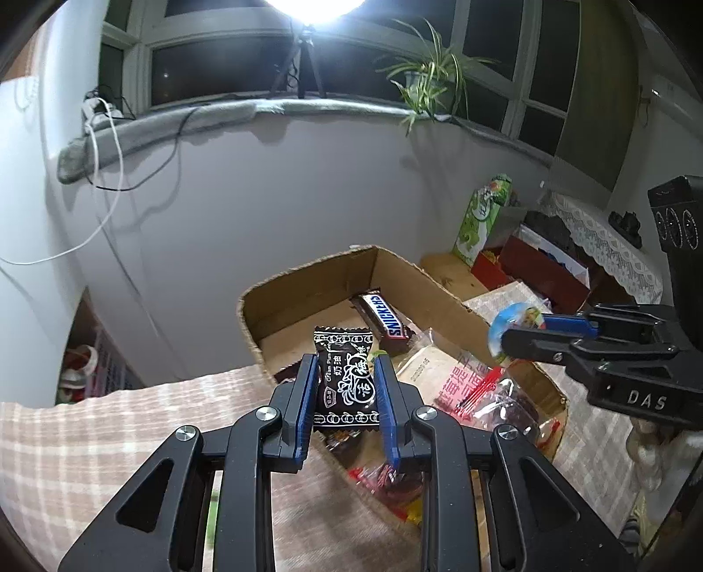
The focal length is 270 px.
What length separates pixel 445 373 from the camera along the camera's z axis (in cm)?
18.6

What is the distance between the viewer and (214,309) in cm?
61.8

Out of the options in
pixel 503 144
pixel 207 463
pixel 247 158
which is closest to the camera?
pixel 207 463

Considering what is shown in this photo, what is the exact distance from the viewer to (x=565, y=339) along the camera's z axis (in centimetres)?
10.5

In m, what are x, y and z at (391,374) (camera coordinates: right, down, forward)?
(0.018, 0.034, 0.107)

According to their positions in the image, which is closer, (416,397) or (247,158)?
(416,397)

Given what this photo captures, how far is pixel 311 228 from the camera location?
23.43 inches

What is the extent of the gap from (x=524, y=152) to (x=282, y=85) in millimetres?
789

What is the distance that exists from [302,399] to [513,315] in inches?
5.12

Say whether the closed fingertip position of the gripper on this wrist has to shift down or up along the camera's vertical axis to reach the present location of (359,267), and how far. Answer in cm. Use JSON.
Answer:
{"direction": "up", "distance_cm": 6.1}

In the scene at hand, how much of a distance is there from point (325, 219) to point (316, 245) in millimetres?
67

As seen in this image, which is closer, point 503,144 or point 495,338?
point 495,338

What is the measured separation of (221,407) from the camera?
0.189 metres

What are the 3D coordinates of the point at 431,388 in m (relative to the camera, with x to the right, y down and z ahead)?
(0.061, 0.069, 0.178)

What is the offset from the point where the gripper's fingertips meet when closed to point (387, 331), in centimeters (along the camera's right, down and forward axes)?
(3.7, 0.1, 11.0)

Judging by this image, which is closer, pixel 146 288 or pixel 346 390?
pixel 346 390

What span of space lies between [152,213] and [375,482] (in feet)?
1.806

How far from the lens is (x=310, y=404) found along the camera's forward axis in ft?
0.303

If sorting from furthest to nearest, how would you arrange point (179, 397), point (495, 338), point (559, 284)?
point (559, 284), point (179, 397), point (495, 338)

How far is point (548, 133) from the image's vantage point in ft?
4.137

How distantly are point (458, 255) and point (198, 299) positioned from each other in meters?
0.790

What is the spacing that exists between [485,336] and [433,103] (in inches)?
18.04

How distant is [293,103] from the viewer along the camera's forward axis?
39.4 cm

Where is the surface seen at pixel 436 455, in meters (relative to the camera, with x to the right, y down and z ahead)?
(0.025, 0.044, 0.061)

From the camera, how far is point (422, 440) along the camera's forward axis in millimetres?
73

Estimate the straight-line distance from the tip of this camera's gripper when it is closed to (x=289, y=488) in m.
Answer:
0.113

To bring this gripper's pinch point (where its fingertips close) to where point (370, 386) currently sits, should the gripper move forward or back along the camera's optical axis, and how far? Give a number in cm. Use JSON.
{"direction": "back", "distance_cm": 1.8}
